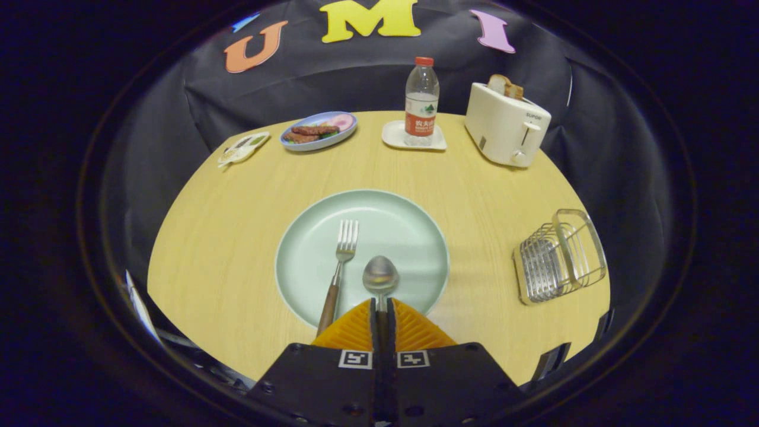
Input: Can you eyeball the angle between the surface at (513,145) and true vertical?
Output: 0 deg
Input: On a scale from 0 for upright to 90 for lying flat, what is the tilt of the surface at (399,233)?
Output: 85 deg
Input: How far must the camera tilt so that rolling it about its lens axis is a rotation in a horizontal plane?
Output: 36 deg
